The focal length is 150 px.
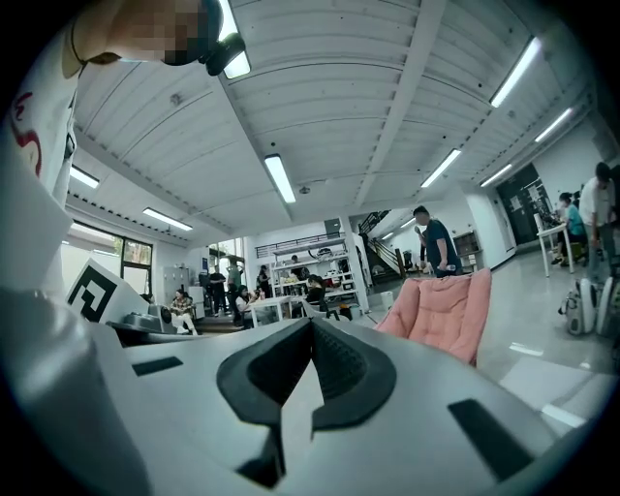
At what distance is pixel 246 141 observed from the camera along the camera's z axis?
143.0 centimetres

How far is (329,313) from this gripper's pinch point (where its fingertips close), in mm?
1632

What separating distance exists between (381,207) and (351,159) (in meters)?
2.225

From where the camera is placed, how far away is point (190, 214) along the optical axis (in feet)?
8.483

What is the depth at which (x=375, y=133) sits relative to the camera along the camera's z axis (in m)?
1.787

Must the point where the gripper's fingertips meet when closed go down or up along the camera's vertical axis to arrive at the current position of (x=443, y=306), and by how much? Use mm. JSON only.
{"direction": "down", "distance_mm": 307}

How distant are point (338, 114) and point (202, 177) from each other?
7.486 ft

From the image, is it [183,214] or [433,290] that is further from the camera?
[183,214]

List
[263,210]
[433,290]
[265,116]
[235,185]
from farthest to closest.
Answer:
[263,210] > [235,185] > [265,116] > [433,290]

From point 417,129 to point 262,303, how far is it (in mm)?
3919

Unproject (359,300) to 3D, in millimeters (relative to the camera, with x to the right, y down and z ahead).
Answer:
(1163, 1324, 3358)

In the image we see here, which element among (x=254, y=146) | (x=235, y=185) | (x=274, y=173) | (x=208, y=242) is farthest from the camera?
(x=208, y=242)

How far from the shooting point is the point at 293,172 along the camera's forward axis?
244.9cm

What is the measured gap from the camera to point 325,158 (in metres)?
2.233

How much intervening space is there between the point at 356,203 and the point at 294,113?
9.771 ft

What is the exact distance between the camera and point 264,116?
4.434 feet

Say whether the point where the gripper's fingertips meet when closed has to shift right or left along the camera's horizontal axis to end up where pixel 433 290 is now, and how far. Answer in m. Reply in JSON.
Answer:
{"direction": "right", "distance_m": 0.787}

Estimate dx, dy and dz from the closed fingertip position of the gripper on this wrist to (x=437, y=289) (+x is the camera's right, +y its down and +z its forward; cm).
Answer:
(79.6, 21.5, 63.0)

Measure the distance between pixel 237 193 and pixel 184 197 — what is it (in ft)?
3.598

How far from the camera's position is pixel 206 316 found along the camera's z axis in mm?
3927

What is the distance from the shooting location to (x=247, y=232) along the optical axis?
4118 mm

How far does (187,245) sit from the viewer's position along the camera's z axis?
4.088m

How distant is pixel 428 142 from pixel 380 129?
45.43 inches

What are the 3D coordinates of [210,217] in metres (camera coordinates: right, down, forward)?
(-2.570, -0.740, 3.233)

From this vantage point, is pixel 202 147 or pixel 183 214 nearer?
pixel 202 147

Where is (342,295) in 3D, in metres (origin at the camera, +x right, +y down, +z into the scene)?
(0.822, 1.344, 3.824)
